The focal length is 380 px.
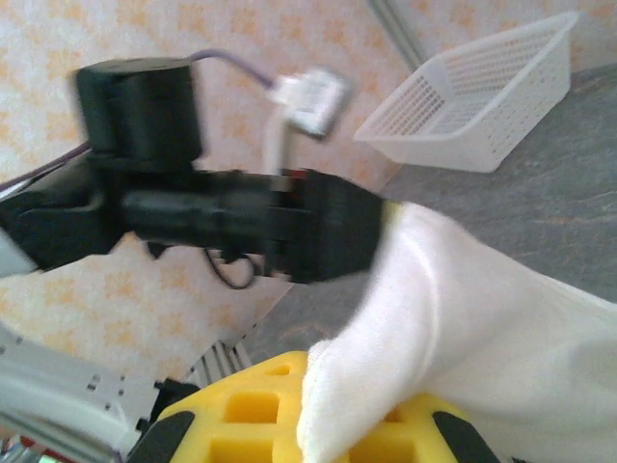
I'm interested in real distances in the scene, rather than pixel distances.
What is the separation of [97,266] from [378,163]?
1.969ft

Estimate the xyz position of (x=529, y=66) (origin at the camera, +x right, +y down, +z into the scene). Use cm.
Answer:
(28.6, -21.4, 49.1)

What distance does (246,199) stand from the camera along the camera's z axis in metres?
0.24

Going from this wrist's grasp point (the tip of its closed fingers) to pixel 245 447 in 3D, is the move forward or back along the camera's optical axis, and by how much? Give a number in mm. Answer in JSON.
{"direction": "back", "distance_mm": 34}

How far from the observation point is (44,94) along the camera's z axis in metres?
0.59

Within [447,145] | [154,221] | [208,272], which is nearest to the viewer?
[154,221]

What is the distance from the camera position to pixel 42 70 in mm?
583

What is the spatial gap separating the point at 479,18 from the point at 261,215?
0.65 meters

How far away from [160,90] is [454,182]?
50.7 centimetres

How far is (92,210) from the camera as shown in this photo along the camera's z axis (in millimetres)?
237

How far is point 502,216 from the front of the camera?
1.584 feet

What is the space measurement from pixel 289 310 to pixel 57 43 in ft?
1.87

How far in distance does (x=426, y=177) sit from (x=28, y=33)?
679mm

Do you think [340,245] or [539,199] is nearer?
[340,245]

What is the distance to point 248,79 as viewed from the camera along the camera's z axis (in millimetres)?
713

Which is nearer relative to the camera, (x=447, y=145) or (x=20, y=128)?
(x=447, y=145)

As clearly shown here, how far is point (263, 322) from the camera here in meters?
0.70

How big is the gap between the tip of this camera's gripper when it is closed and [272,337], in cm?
57.7

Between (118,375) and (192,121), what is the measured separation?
307 millimetres

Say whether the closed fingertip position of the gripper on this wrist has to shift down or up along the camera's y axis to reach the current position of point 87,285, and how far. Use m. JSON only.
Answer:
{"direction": "down", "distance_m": 0.067}

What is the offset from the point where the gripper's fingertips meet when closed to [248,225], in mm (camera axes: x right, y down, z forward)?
(-42, -37, 149)

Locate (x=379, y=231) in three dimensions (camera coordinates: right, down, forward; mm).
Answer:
(40, 2, 225)

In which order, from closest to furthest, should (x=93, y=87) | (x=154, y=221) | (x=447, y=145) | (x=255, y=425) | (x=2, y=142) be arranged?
(x=255, y=425) < (x=93, y=87) < (x=154, y=221) < (x=447, y=145) < (x=2, y=142)

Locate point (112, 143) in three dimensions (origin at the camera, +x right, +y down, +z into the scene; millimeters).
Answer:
(-122, -52, 228)

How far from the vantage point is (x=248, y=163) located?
0.74 m

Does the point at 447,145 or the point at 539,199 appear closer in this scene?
the point at 539,199

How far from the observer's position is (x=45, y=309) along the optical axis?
0.64 m
